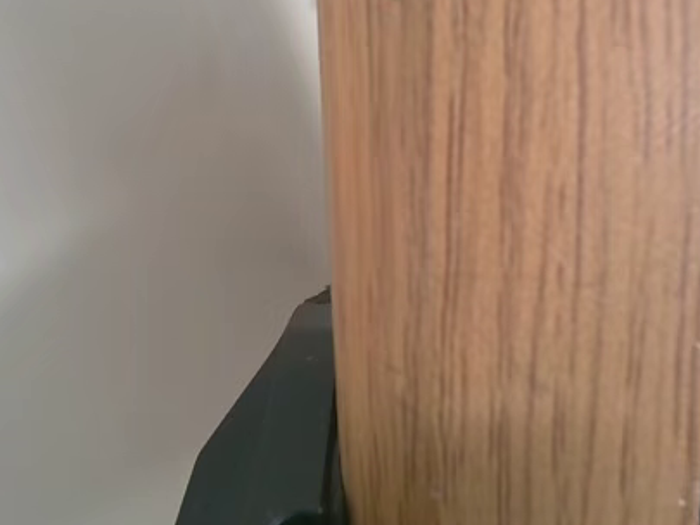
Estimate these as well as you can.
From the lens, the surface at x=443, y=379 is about 5.2 centimeters away.
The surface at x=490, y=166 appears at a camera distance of 4.9 centimeters.
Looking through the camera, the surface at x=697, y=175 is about 4.9 centimeters away.
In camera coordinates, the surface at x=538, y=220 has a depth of 5.0 centimeters.
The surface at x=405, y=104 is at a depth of 4.9 centimeters.
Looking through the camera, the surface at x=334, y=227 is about 5.5 centimeters away.
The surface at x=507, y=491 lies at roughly 5.4 centimeters from the camera.
